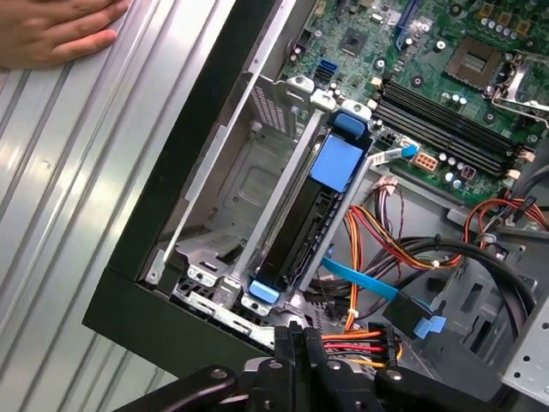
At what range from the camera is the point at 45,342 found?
37.4 centimetres

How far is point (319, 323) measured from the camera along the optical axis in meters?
0.267

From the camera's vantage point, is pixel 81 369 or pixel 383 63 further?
pixel 81 369

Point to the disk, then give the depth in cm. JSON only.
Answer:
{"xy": [295, 232], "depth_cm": 19.5}

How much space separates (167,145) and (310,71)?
0.199 metres

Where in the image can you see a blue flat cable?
(370, 286)

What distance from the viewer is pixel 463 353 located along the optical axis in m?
0.272

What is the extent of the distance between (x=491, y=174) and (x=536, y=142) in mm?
52

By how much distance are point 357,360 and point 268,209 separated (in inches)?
3.64

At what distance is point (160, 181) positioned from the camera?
0.179 meters

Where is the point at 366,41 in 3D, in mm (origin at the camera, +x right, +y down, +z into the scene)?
(88, -162, 322)

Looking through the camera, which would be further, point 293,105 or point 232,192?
point 232,192

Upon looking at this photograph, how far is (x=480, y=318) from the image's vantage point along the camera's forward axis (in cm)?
32.4

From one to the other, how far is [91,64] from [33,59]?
2.11 inches

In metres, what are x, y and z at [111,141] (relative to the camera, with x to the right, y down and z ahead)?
(-0.175, -0.075, 0.363)

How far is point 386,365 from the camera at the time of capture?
0.558 ft

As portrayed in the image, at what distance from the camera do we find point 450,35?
0.317 meters

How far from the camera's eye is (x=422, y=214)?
33.4 centimetres

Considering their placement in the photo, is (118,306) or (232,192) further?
(232,192)
